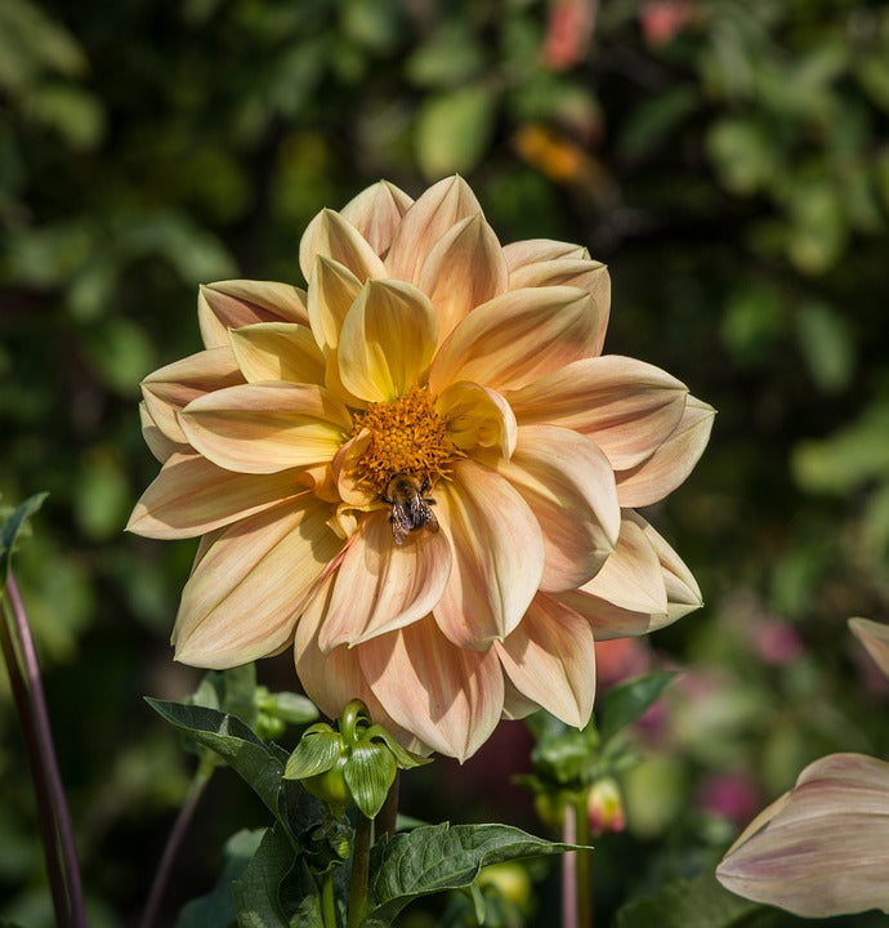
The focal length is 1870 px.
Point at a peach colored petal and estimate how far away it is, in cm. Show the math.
Location: (486, 556)
Edge pixels: (485, 467), (487, 646)
Span in pixels = √((487 - 485)² + (646 - 467)²) = 179 px
Actual span ≈ 3.7 cm
Distance = focal length · actual span / span in pixels = 1870 · 3.7 / 179 = 38.7 cm
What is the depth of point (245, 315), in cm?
40.4
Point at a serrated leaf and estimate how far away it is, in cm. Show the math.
Location: (442, 861)
Edge pixels: (370, 884), (573, 846)
Span in pixels = √((573 - 370)² + (884 - 846)²) = 207 px
Actual span ≈ 4.0 cm
Distance = focal length · actual span / span in pixels = 1870 · 4.0 / 207 = 36.1 cm
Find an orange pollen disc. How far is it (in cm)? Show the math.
Location: (405, 441)
Edge pixels: (356, 462), (446, 425)
Span in pixels = √((446 - 356)² + (462 - 425)²) = 97 px
Actual span ≈ 2.2 cm
Distance = focal length · actual span / span in pixels = 1870 · 2.2 / 97 = 42.4 cm
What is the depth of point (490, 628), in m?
0.374
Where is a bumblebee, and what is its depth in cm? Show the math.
Location: (409, 505)
Edge pixels: (401, 471), (414, 530)
Span in pixels = √((414 - 401)² + (530 - 471)²) = 60 px
Actual span ≈ 1.3 cm
Distance = focal length · actual span / span in pixels = 1870 · 1.3 / 60 = 40.5 cm
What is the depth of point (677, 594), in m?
0.392
